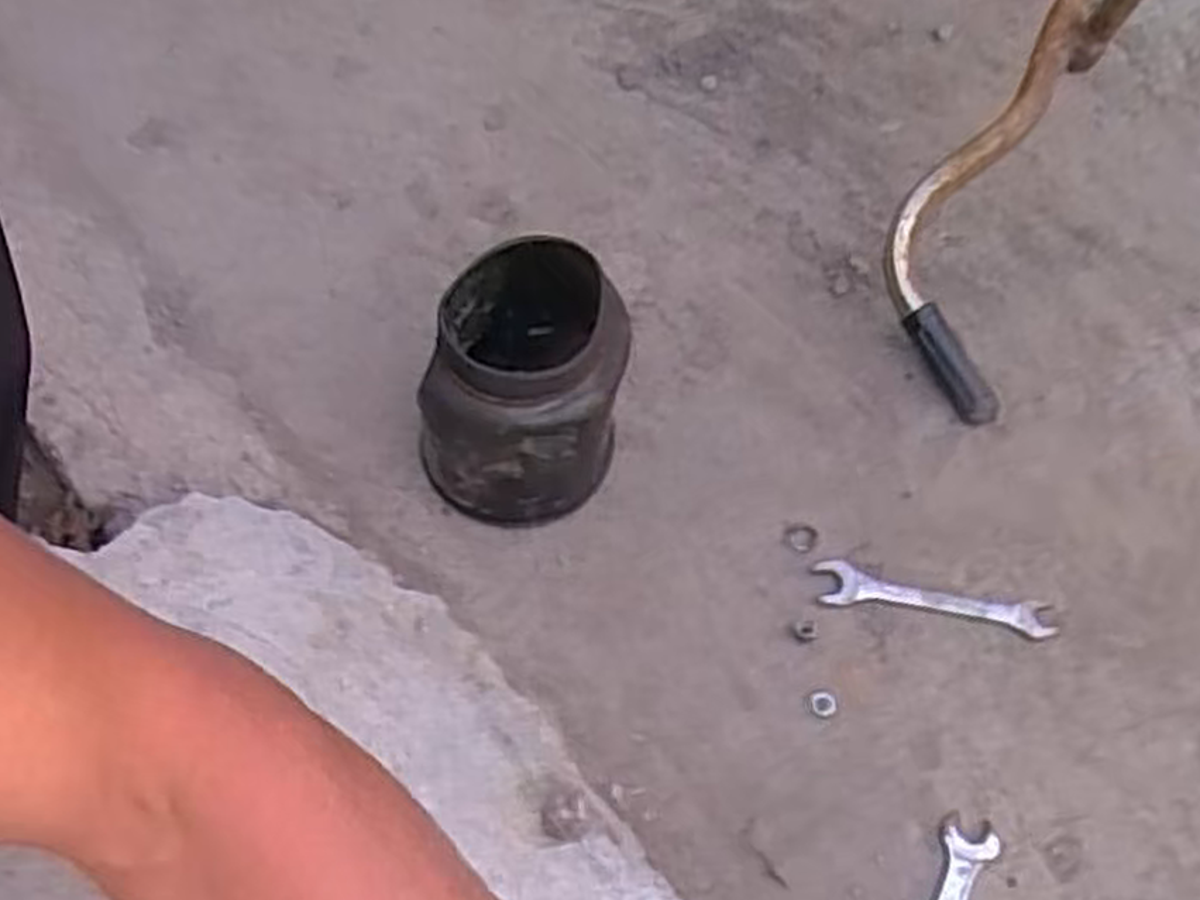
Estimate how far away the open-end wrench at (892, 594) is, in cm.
75.8
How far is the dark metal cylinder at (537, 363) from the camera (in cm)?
73.6
